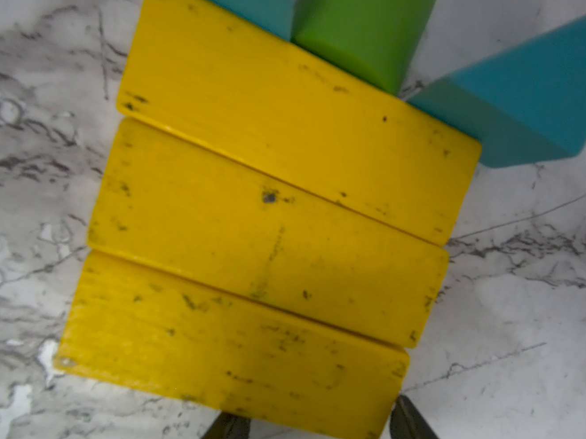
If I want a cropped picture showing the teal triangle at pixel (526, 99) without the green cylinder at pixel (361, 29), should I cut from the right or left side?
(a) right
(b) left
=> b
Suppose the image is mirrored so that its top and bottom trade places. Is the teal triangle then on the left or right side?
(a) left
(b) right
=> b
